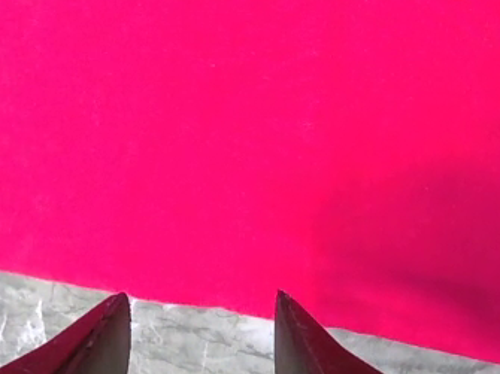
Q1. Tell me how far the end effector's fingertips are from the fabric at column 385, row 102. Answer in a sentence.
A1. Measured from the fingertips, the fabric at column 385, row 102 is 0.072 meters away.

